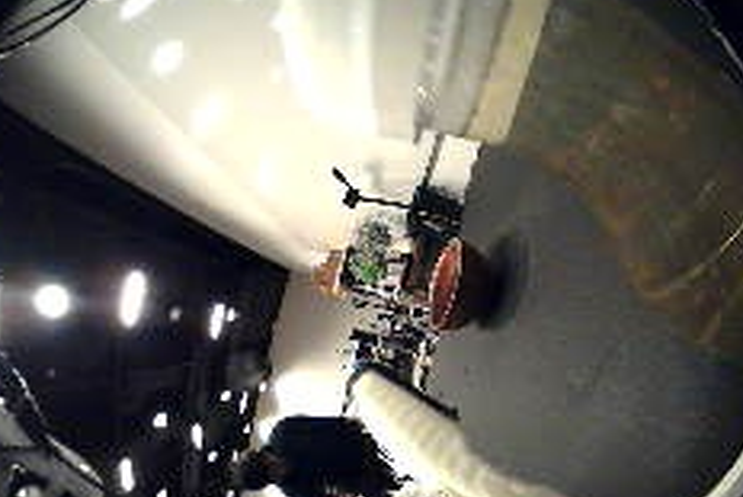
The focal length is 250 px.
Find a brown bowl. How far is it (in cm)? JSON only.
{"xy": [462, 280], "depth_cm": 39.4}
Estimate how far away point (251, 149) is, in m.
1.124
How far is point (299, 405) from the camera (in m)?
5.981
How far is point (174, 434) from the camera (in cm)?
313.3
